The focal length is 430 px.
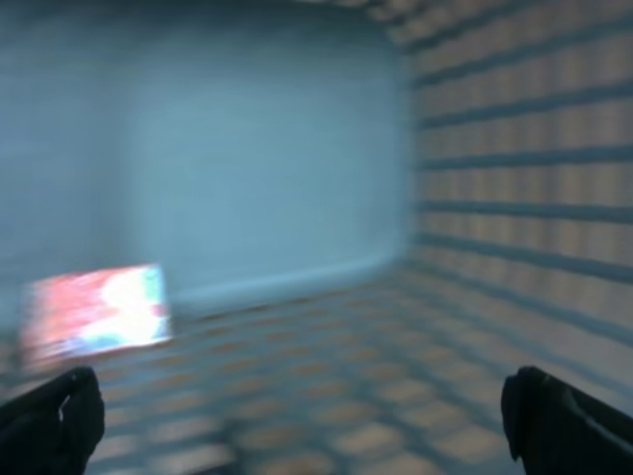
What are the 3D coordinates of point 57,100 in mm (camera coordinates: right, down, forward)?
(-174, -91, 281)

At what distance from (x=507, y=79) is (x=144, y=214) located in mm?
277

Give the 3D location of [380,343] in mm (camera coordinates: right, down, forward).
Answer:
(41, 69, 278)

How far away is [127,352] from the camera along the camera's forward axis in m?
0.264

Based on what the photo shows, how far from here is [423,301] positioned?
335 mm

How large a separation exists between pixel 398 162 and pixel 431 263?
9.7cm

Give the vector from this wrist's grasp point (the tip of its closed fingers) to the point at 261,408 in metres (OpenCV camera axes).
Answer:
(-0.025, 0.053, 0.121)

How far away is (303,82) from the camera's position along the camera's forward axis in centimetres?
35.3

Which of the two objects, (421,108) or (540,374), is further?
(421,108)

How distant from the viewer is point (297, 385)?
0.772 feet

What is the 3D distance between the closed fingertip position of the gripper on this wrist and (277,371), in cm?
16.2

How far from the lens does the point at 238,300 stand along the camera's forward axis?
34.4 cm

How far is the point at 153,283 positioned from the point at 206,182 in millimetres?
86

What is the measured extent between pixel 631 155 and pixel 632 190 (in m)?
0.020

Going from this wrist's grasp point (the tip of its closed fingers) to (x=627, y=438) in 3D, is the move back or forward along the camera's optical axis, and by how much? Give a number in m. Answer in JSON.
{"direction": "back", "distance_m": 0.031}

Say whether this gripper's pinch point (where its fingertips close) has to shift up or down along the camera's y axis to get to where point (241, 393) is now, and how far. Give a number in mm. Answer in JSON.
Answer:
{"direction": "down", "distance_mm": 50}

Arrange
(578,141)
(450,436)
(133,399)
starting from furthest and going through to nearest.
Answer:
(578,141), (133,399), (450,436)

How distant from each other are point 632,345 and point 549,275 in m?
0.061

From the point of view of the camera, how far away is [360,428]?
202mm

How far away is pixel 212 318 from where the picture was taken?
31.7 centimetres

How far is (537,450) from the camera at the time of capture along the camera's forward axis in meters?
0.087

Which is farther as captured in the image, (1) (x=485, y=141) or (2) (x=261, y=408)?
(1) (x=485, y=141)

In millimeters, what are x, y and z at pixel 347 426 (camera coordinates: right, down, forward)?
(15, 90, 203)

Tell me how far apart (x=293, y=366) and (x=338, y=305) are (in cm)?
9.0

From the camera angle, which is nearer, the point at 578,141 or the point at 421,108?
the point at 578,141

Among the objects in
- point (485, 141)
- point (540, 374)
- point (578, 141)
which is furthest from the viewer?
point (485, 141)

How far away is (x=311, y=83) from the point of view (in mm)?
356
